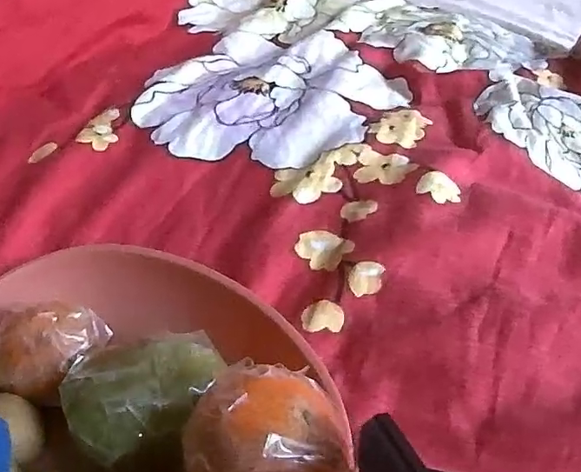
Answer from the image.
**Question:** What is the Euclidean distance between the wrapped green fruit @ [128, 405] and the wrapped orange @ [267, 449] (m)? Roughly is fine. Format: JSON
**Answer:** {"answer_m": 0.04}

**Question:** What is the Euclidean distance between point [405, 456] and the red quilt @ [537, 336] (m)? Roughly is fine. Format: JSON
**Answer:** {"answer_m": 0.11}

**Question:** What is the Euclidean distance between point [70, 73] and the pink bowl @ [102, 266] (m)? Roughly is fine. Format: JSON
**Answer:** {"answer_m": 0.21}

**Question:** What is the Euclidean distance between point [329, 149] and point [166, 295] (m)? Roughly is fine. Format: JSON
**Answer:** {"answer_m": 0.11}

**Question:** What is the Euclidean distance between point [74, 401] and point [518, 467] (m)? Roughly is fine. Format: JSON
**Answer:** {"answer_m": 0.14}

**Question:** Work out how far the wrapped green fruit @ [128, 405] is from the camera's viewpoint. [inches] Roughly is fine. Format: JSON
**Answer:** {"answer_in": 5}

